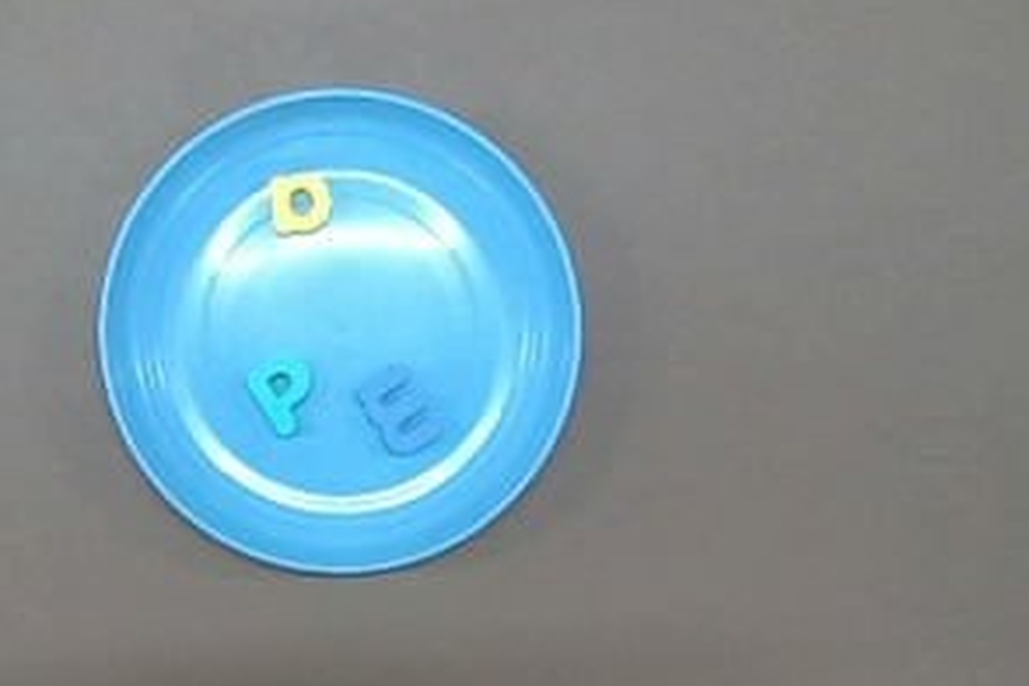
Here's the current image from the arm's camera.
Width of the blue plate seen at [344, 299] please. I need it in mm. 197 mm
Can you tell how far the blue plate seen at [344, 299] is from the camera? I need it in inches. 22.4 in
